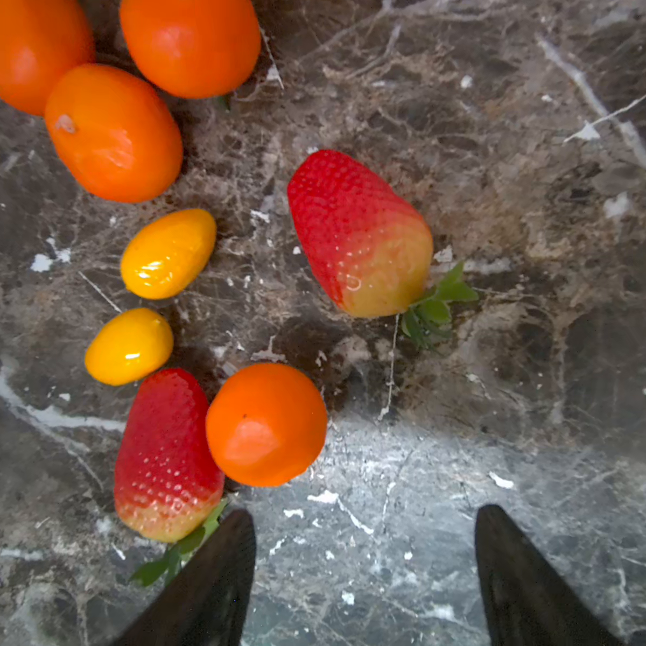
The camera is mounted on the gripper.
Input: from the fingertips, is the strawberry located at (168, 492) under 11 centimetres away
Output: yes
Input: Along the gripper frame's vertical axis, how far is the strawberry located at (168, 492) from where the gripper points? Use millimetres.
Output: 24 millimetres down
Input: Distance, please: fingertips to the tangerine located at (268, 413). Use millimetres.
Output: 46 millimetres
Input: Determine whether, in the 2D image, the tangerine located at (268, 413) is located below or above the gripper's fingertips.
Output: above
